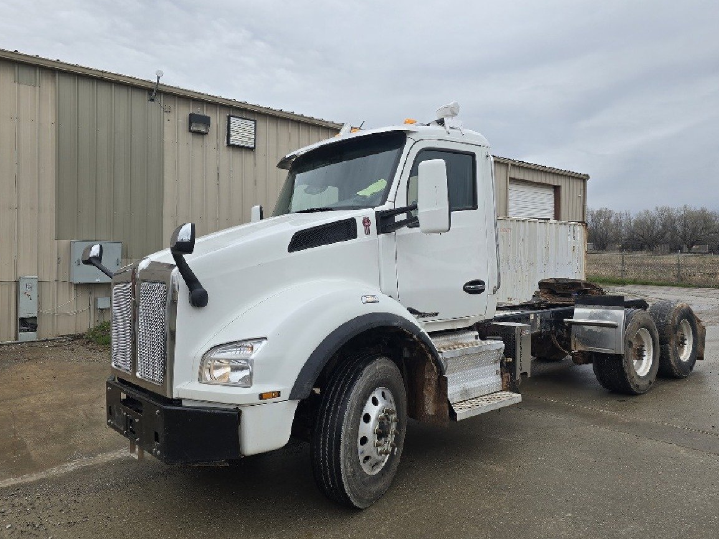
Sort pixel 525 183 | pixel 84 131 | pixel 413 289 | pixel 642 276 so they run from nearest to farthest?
pixel 413 289, pixel 84 131, pixel 525 183, pixel 642 276

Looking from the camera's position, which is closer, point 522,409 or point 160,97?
point 522,409

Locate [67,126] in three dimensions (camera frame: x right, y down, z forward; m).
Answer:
(-4.95, -2.43, 9.66)

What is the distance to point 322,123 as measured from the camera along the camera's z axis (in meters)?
12.5

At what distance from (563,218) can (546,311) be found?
12416 millimetres

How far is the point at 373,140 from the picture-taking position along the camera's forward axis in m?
4.59

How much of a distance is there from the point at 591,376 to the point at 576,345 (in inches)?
62.1

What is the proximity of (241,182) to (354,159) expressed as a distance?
289 inches

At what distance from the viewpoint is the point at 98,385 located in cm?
715

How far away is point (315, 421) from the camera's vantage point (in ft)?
11.6

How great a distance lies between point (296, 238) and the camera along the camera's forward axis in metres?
3.71

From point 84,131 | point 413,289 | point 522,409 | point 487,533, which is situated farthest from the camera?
point 84,131

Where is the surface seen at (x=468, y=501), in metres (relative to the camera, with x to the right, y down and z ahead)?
(0.73, 1.57, 3.78)

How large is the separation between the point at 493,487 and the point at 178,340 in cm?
244

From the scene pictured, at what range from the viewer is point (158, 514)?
368 centimetres

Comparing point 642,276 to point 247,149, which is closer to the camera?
point 247,149

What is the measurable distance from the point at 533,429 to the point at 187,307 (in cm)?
367

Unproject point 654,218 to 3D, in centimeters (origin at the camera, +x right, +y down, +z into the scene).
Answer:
(3561, -620, 6743)

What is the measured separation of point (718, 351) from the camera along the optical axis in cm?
962

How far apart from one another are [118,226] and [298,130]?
4278 mm

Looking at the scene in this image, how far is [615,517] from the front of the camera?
3.50 metres

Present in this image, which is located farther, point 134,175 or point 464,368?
point 134,175

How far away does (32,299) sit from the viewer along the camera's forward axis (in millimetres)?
9365
